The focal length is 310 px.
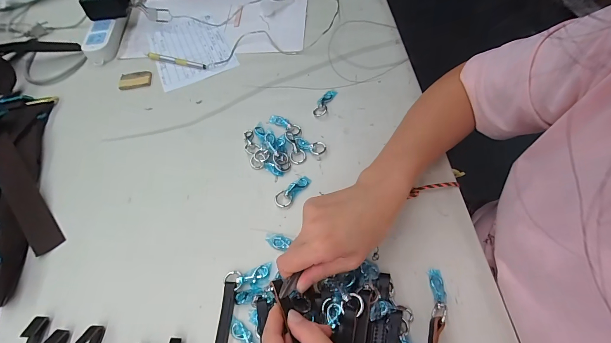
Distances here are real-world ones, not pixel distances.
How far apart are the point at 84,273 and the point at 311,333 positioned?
296 millimetres

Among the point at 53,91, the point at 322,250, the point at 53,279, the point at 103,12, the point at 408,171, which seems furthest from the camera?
the point at 103,12

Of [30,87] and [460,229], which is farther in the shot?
[30,87]

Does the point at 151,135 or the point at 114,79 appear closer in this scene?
the point at 151,135

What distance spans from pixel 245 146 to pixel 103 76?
35.2 cm

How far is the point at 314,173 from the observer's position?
420 mm

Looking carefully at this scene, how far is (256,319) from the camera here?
1.013 ft

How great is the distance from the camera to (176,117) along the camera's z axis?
1.647 ft

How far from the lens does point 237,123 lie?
0.488 metres

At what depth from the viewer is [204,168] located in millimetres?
445

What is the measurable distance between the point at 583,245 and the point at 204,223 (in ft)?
1.250

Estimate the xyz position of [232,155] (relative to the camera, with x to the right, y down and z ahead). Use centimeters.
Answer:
(-10.7, -2.3, 45.4)

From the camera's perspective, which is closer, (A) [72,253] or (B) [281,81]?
(A) [72,253]

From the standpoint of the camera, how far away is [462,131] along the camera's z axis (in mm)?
379

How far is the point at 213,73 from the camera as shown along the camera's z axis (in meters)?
0.555

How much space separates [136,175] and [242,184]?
0.161 m

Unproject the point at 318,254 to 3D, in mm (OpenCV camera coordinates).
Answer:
(12, 76, 281)

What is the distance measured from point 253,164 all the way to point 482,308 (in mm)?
316

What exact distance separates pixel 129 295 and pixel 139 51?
483 millimetres

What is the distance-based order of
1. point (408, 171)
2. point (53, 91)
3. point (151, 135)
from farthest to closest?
point (53, 91) → point (151, 135) → point (408, 171)

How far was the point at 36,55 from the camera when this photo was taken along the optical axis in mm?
616

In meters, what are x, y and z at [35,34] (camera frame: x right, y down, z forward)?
(-0.587, -0.300, 0.670)

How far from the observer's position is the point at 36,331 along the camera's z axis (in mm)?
330
